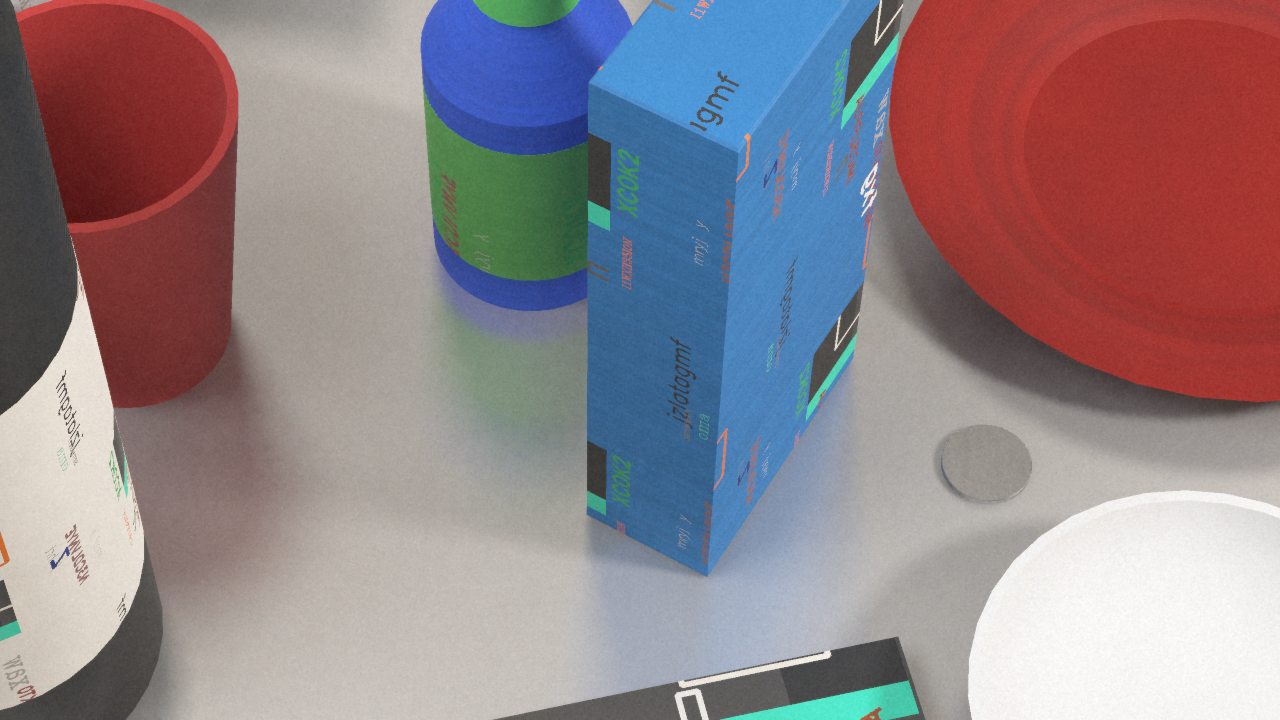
estimated width of the coin = 25 millimeters
Euclidean distance the cup at 127,154 to the box at 725,251 = 219 millimeters
the box at 725,251 z-depth = 645 millimeters
